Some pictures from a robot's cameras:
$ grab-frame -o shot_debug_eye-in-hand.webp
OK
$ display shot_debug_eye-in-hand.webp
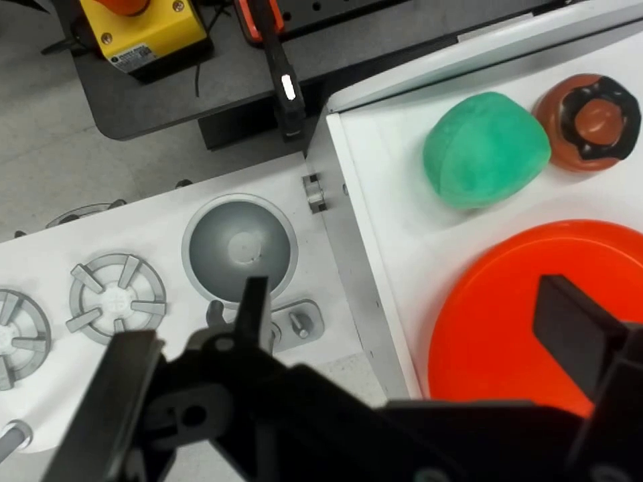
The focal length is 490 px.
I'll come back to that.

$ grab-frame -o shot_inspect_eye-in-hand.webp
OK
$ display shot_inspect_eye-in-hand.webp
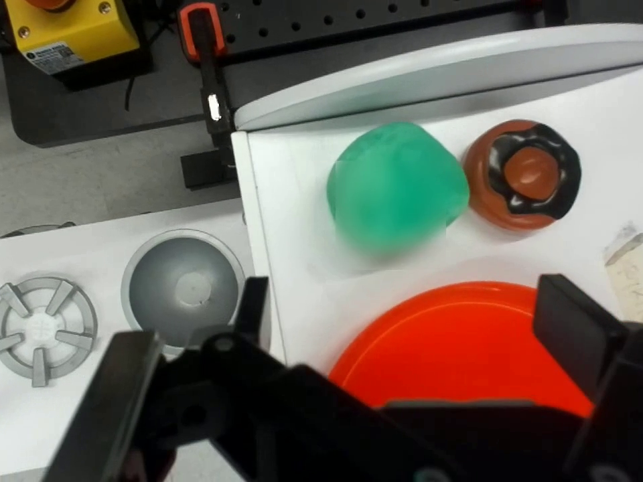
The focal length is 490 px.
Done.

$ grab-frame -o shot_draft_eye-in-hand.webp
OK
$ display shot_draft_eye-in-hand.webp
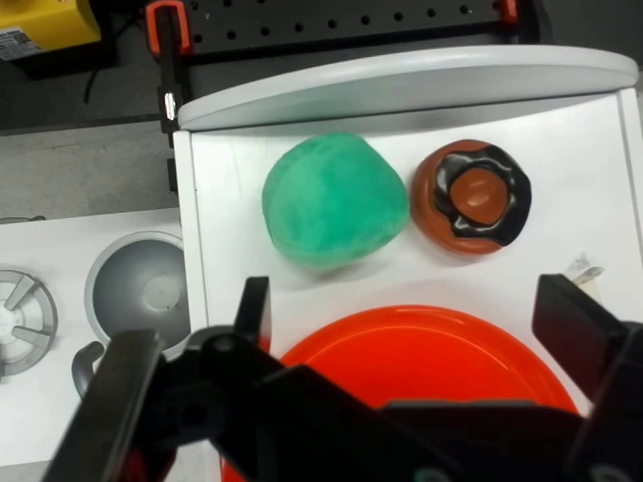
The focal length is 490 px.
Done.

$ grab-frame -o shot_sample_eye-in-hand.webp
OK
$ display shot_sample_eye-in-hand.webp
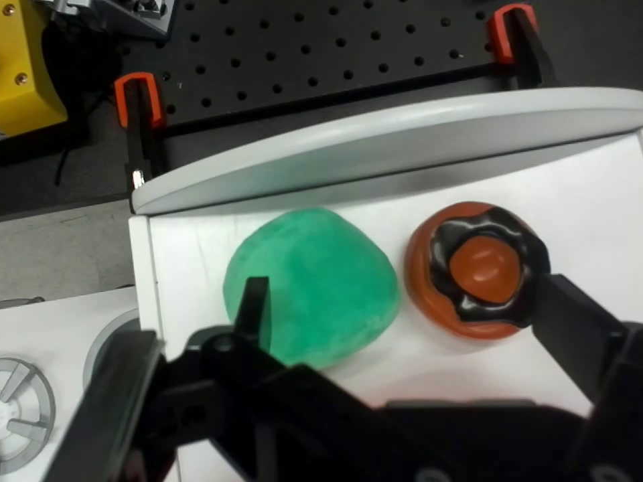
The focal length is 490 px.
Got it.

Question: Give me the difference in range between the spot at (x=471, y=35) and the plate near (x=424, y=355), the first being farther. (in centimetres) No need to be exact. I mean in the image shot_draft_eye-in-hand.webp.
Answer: around 13 cm

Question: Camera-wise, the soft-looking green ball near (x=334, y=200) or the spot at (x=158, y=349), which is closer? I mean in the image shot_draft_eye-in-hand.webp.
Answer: the spot at (x=158, y=349)

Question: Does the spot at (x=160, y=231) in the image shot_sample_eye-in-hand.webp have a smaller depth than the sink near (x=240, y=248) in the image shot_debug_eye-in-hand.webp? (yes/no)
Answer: yes

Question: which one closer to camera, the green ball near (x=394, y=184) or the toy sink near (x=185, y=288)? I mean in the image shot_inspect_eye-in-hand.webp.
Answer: the green ball

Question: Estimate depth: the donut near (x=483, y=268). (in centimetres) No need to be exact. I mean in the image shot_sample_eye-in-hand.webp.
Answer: around 20 cm

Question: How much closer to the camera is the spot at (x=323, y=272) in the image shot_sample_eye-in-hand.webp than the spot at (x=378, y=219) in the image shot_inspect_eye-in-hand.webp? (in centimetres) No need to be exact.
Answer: 5 cm

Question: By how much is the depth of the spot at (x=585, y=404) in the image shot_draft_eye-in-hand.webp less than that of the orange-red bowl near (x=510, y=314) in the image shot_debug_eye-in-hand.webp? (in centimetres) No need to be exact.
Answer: 6 cm

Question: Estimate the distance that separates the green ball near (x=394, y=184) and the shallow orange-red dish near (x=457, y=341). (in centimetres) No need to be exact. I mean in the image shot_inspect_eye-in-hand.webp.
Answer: around 10 cm

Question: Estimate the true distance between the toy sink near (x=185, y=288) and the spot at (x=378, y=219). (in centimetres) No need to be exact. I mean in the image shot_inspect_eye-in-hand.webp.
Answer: around 51 cm

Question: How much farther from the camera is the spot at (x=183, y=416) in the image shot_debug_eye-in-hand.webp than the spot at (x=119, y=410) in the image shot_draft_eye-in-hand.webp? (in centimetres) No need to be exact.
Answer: 2 cm

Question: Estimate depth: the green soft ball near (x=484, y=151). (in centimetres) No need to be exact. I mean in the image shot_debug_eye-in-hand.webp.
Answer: around 26 cm

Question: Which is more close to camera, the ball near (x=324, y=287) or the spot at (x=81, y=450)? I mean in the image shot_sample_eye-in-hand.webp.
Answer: the spot at (x=81, y=450)

